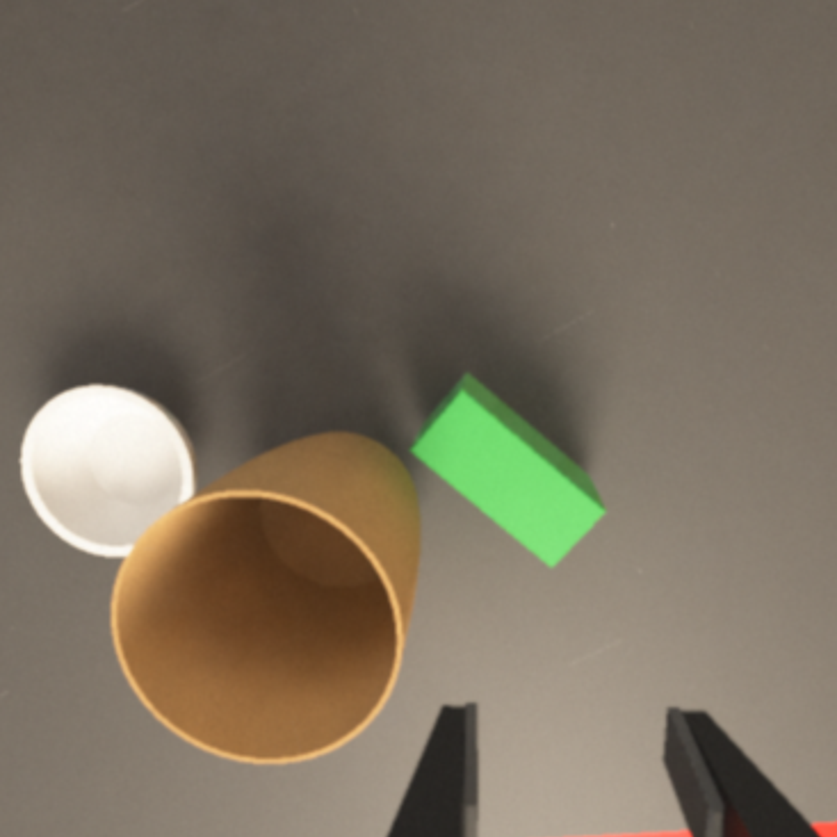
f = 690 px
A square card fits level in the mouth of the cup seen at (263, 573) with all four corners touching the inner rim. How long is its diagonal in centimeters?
8.9
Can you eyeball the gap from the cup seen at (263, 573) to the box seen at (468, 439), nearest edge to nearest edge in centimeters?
1.4
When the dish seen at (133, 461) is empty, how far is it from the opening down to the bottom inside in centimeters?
2.5
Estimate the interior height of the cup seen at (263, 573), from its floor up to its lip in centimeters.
11.5
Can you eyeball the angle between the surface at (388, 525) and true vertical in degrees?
1
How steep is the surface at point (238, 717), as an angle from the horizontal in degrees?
89
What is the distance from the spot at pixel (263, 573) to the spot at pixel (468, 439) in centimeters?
12.1
